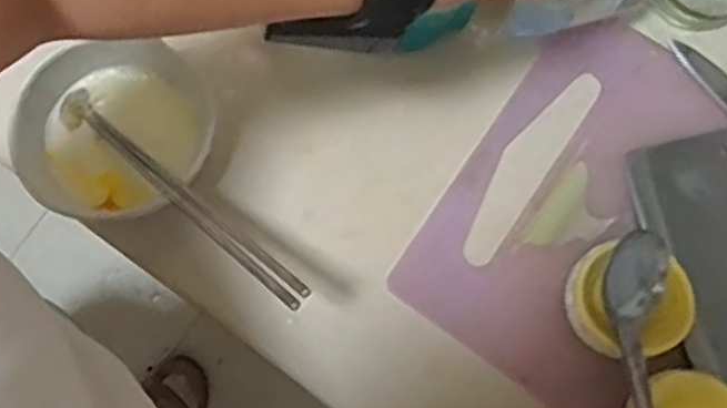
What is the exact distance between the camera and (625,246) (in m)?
0.52

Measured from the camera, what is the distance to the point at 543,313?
54.9 centimetres

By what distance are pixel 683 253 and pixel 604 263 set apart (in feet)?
0.25

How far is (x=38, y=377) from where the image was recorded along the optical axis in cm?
24.6

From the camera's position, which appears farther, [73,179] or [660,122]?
[660,122]

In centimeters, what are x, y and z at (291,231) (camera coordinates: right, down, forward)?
(-5.0, 1.8, 54.9)

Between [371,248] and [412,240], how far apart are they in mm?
28

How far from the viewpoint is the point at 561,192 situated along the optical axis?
0.56 m

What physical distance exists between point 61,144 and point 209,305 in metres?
0.14

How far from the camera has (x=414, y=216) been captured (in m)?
0.55

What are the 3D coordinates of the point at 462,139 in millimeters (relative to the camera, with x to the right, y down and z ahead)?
(65, -45, 568)

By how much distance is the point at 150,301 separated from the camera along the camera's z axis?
1.28 meters

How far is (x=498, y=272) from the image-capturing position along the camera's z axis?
551 mm

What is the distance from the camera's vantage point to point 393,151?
1.863 ft

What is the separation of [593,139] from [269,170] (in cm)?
21.8

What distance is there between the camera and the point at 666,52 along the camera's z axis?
0.59 m

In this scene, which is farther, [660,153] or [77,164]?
[660,153]

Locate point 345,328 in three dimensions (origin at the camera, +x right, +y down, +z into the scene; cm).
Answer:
(-1.4, 8.1, 54.2)

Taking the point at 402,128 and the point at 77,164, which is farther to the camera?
the point at 402,128

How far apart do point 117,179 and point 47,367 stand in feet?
0.91

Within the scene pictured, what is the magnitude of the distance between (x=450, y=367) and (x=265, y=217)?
6.04 inches
